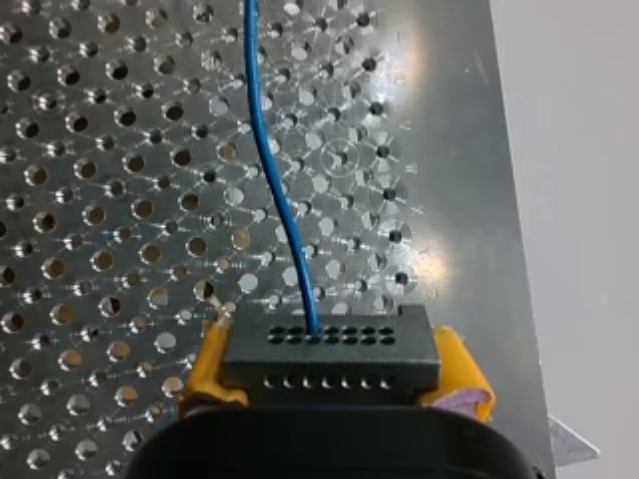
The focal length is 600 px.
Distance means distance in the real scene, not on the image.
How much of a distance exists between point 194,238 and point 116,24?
0.10 m

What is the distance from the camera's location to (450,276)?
28.3 cm

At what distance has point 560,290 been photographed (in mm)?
305

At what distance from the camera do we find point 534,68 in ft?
0.99

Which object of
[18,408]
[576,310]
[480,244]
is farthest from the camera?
[576,310]

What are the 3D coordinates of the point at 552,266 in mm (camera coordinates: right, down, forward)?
(118, 14, 304)

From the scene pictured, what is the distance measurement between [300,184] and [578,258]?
0.15m

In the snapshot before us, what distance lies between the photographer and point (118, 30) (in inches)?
10.34

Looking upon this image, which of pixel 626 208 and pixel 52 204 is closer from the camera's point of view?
pixel 52 204

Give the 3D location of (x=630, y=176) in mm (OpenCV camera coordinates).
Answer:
(160, -32, 311)

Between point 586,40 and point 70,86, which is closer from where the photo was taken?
point 70,86

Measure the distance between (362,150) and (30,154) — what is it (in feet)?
0.47

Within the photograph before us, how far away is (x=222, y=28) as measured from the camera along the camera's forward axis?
10.57 inches

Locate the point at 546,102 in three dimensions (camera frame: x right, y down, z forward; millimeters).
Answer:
(114, -69, 304)

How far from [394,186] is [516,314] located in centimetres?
8.5

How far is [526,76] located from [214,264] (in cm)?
17.9

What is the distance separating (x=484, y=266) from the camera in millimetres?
285

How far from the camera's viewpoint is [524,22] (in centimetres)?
30.0

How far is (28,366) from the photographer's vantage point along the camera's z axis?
0.842 feet

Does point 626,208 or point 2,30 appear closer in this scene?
point 2,30

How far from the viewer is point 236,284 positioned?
0.881 ft

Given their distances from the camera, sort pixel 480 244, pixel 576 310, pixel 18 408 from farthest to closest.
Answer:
pixel 576 310
pixel 480 244
pixel 18 408
